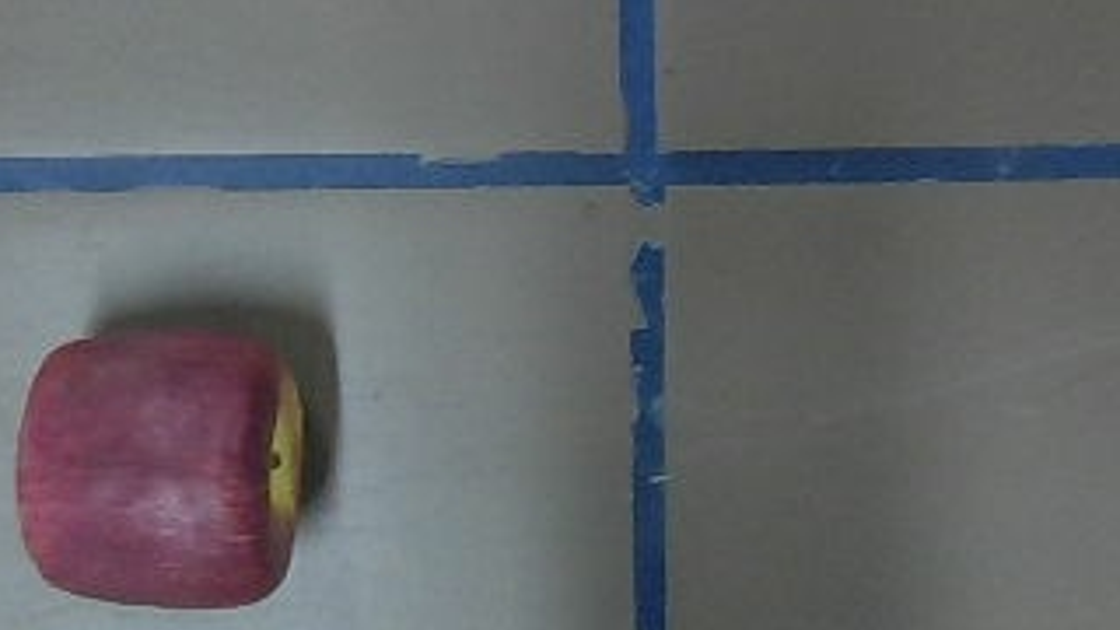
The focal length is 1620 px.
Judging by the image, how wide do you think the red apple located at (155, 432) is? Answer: 7.1 cm
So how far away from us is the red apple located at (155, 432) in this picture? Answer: 41.4 cm
